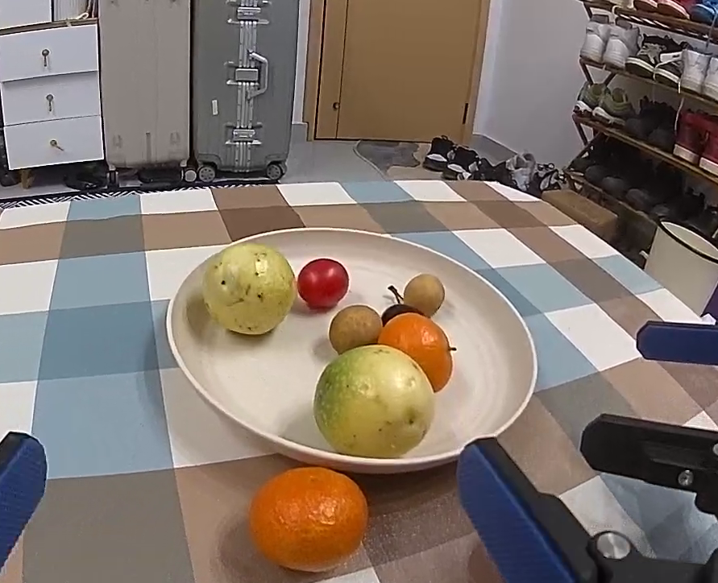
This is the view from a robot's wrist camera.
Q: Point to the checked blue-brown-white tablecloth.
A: (72,368)
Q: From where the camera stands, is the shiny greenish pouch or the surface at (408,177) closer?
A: Shiny greenish pouch not visible.
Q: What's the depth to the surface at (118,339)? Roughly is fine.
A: 0.24 m.
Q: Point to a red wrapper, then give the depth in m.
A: Not found.
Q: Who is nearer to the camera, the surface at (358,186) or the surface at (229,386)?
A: The surface at (229,386).
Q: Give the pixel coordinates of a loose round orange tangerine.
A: (309,517)
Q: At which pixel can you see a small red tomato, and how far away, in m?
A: (322,282), 0.28 m
